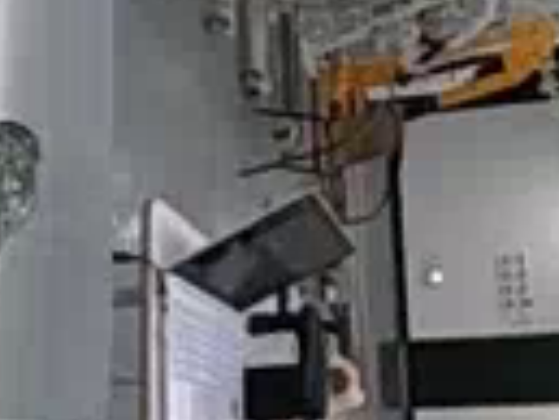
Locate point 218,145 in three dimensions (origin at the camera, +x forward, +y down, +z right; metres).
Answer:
(4.153, -0.285, -0.274)

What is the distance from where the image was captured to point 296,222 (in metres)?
1.329

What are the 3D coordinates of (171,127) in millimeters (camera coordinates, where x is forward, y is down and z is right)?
(3497, -306, -409)

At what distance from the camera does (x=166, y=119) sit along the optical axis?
11.374 ft

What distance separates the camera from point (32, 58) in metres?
0.647

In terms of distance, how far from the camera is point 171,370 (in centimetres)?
124.7

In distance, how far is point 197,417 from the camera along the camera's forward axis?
133.1cm

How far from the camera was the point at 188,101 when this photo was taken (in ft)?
12.246

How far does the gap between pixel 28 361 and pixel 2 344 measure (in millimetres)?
22

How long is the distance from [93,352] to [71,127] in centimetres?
15.4

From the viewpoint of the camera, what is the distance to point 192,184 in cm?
370.9

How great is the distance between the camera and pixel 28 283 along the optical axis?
0.609 m

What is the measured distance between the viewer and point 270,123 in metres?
5.159

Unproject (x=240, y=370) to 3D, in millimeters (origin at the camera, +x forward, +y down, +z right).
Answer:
(1573, 269, -68)

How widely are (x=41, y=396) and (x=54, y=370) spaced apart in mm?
18
